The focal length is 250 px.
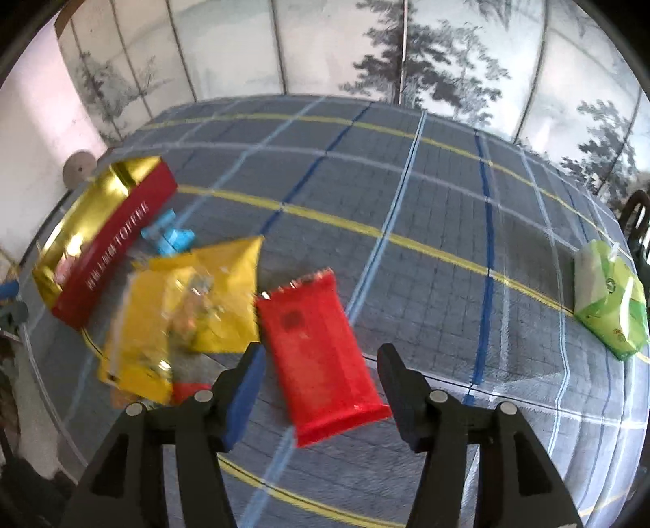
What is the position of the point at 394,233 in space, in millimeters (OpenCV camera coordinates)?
(67, -42, 215)

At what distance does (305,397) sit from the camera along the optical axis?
5.52 inches

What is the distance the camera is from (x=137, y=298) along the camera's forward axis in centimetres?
13.8

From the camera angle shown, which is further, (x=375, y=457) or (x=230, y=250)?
(x=230, y=250)

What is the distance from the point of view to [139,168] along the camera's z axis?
275mm

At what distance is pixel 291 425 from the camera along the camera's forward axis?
0.141 m

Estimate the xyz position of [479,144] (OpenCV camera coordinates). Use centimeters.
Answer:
(26.8, -22.9, 30.9)

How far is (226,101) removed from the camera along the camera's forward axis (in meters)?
0.468

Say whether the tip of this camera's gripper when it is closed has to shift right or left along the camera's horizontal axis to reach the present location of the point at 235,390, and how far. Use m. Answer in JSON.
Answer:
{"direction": "left", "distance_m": 0.030}

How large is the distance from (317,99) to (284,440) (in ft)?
1.775

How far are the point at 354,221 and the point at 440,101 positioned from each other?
2.700ft

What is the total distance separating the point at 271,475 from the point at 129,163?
434 mm

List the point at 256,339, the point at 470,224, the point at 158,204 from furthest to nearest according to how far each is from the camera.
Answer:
the point at 158,204, the point at 470,224, the point at 256,339

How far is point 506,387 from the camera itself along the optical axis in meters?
0.136

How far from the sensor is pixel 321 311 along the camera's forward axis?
168mm

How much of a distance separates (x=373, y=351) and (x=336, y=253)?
0.086m

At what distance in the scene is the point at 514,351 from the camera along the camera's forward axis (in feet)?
0.491

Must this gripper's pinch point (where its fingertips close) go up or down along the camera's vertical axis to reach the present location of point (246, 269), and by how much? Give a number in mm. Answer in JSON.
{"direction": "up", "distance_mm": 46}

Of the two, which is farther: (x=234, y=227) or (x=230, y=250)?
(x=234, y=227)

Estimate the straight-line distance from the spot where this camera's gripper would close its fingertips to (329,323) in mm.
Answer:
35

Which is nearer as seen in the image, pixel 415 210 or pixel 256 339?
pixel 256 339

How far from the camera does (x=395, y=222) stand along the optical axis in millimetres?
222

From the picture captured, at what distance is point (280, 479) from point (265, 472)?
0.011 metres

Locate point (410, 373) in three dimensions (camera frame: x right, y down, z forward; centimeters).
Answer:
(3.5, 3.6, 8.7)

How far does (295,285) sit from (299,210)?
89 millimetres

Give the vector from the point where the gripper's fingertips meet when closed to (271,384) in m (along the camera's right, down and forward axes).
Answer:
(-0.034, 0.033, 0.027)

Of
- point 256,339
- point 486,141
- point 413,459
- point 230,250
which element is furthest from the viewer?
point 486,141
